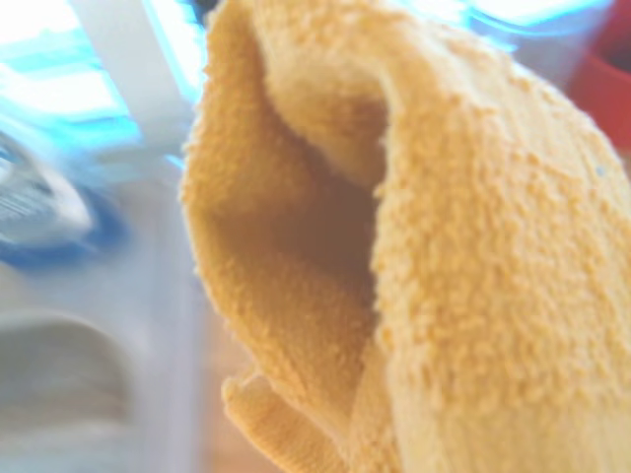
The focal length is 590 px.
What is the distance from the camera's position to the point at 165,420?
363 mm

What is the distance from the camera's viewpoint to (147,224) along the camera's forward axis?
44.6 centimetres

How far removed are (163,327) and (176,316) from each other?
0.44 inches

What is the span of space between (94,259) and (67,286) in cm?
2.6

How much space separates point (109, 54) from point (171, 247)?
14.9cm

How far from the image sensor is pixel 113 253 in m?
0.435

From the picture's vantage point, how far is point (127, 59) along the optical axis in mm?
443

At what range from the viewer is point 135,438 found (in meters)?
0.359

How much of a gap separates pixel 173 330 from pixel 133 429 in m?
0.066

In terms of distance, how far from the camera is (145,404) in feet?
1.215

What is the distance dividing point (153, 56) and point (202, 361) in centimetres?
22.8

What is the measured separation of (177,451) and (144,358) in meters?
0.069

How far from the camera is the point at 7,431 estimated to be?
0.367 metres

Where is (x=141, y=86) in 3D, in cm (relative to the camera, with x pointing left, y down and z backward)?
(14.3, -12.1, -46.6)

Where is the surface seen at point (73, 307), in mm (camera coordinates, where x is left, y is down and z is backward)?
(175, 48, -417)

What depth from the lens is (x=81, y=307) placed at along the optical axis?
41.6cm

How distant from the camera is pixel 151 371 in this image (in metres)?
0.383

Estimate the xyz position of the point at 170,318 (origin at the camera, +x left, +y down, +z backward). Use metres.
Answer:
(0.104, 0.054, -0.402)
